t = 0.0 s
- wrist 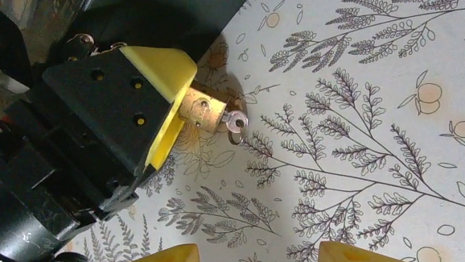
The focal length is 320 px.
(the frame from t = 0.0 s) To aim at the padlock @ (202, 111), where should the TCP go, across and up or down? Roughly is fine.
3 centimetres left and 1 centimetre up.
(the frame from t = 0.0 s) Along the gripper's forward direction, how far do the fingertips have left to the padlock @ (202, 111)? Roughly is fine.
10 centimetres.
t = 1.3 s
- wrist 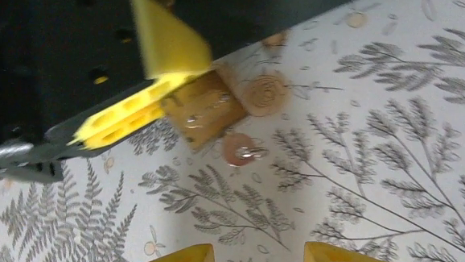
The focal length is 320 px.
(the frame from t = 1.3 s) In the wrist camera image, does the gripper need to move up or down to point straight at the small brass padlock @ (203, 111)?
Up.
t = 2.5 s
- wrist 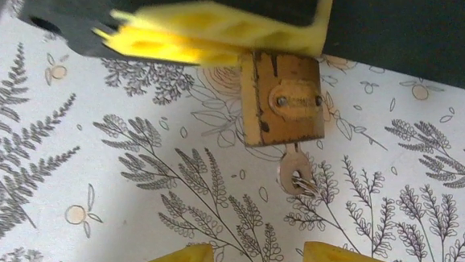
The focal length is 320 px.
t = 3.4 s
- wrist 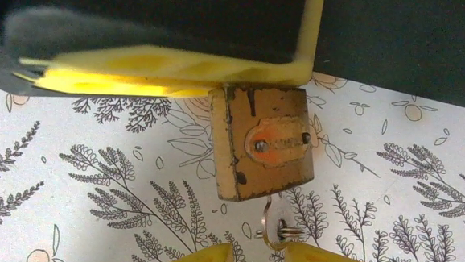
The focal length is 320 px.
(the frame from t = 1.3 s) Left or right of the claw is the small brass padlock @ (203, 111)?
Left.
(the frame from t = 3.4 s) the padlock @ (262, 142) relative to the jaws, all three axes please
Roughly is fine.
0 centimetres right, 4 centimetres up and 0 centimetres back.
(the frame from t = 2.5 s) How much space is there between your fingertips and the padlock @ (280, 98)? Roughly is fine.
5 centimetres.
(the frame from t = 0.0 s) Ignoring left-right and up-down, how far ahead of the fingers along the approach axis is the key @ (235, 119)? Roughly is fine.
11 centimetres.
